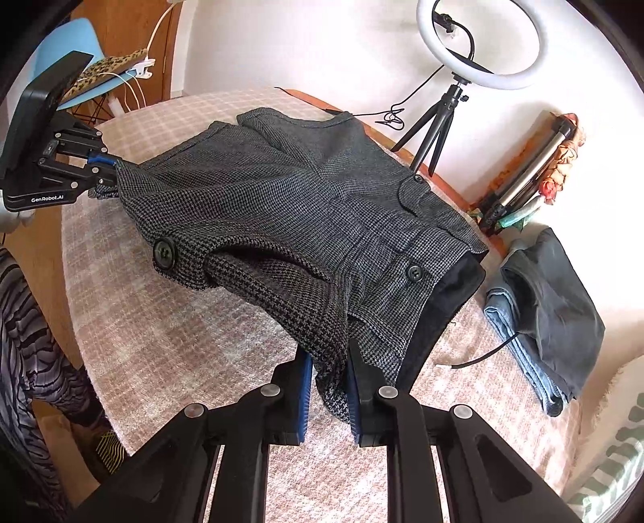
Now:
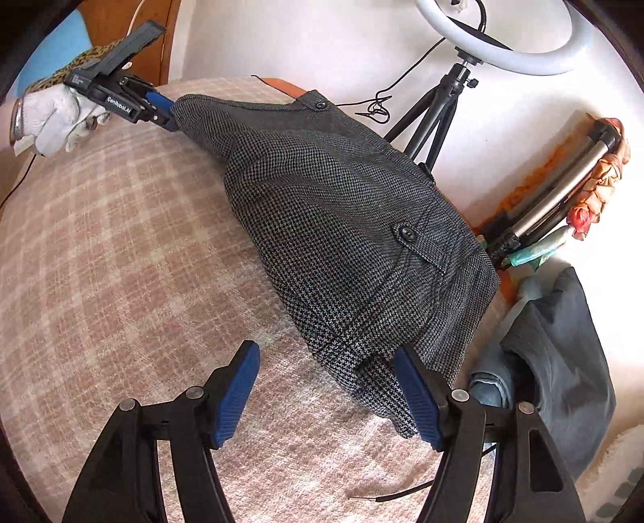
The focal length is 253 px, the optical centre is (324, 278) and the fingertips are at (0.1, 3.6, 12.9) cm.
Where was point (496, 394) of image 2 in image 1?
[506, 301]
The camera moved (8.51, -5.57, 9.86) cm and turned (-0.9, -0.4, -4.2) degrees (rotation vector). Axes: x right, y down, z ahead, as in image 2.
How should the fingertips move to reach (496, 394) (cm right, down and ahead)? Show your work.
Same point in image 1: (506, 301)
Lens distortion: too large to triangulate
Depth ≈ 16.3 cm
Right of the camera ≈ 14.9 cm
Down from the camera ≈ 10.0 cm
Offset = (right, down, depth) - fingertips = (14.9, 10.0, 16.3) - (0.1, 3.6, 12.9) = (14.8, 6.4, 3.4) cm
Would the fingertips close on that exact spot? no
